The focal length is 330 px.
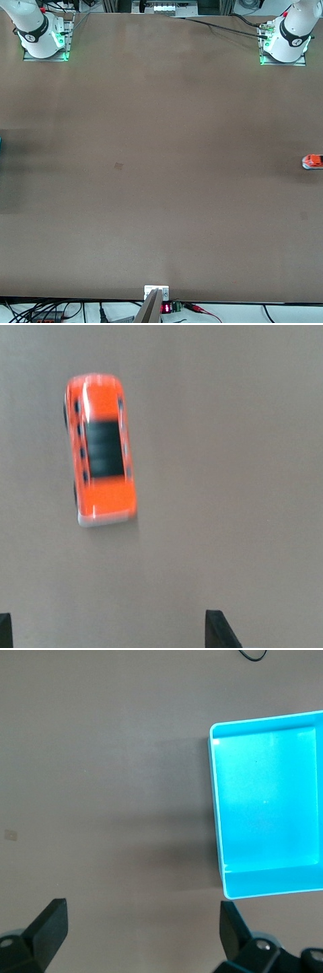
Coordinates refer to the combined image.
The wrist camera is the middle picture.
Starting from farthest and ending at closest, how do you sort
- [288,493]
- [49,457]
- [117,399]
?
1. [288,493]
2. [49,457]
3. [117,399]

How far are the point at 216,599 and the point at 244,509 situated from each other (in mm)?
96

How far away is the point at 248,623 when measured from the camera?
34.1cm

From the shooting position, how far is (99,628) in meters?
0.298

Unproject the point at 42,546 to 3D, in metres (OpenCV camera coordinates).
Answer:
(-0.108, 0.054, 0.287)

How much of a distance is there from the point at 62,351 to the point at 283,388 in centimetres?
23.2

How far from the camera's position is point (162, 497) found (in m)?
0.320

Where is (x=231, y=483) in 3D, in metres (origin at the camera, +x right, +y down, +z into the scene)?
(0.071, -0.003, 0.342)

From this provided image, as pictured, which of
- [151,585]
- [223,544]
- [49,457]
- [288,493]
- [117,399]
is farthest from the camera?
[288,493]

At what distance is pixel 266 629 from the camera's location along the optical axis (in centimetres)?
34.7

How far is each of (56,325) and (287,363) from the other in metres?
0.242

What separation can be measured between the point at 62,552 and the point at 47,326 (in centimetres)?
20.9

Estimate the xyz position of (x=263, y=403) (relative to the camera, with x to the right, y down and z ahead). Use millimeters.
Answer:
(106, -87, 356)

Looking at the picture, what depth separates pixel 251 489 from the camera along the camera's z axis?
0.348 meters

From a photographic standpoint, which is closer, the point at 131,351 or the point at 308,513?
the point at 131,351

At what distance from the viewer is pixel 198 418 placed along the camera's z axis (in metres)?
0.334

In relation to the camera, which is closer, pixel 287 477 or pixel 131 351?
pixel 131 351

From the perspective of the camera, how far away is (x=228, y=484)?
13.43 inches

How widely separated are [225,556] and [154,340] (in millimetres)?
226

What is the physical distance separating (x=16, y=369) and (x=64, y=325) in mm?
62

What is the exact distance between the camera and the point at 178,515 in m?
0.324

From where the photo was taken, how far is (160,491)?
32.0 cm
